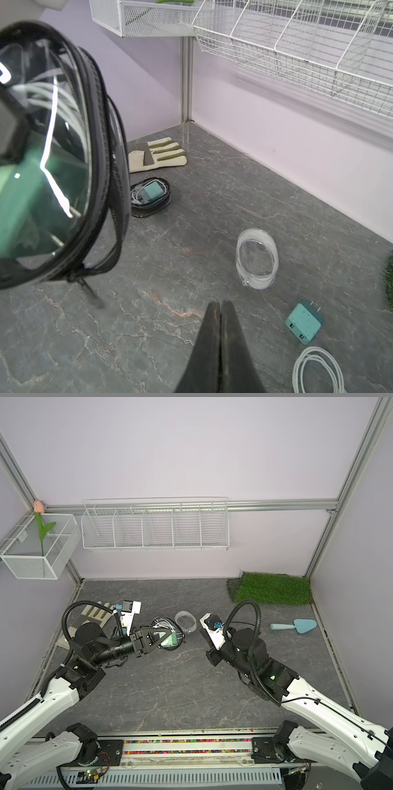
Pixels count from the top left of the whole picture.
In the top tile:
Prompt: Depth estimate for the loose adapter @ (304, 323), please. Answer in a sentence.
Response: The z-distance from the camera to the loose adapter @ (304, 323) is 33.9 cm.

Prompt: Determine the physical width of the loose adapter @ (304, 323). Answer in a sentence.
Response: The span of the loose adapter @ (304, 323) from edge to edge is 5.2 cm.

